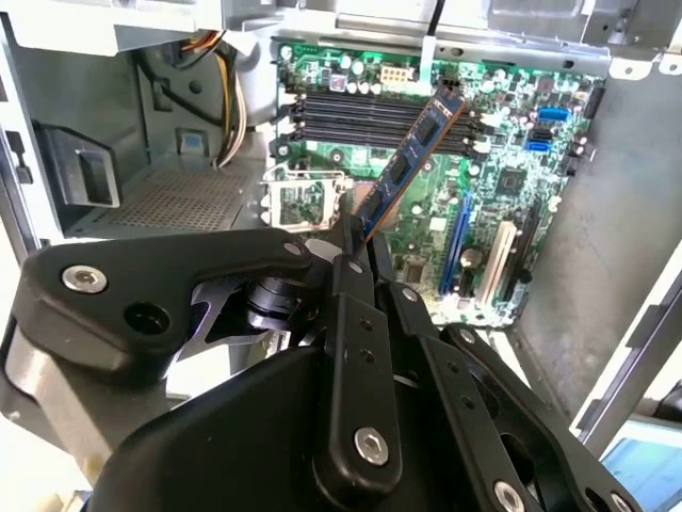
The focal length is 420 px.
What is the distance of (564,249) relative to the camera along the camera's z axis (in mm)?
356

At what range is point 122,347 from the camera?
0.206 ft

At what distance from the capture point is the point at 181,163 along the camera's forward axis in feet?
1.105

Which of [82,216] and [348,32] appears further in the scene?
[348,32]

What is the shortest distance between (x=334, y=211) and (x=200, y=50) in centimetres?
15.9

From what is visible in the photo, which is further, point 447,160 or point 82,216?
point 447,160

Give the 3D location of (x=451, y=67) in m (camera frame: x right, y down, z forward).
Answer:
(0.082, -0.138, 0.308)

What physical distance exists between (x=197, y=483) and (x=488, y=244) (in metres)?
0.366

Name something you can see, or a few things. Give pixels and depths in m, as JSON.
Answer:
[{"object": "ram", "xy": [417, 144], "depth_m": 0.147}]

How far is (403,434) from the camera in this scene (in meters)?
0.076

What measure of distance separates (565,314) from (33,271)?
37.2 centimetres

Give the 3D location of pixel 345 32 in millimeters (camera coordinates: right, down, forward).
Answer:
(4, -161, 304)

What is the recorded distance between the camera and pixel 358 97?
31.4cm

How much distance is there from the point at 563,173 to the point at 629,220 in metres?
0.075

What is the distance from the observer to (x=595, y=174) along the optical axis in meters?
0.321

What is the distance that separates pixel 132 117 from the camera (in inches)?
12.61

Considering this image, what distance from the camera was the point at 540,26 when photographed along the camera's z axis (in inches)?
8.65

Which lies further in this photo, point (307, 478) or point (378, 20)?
point (378, 20)
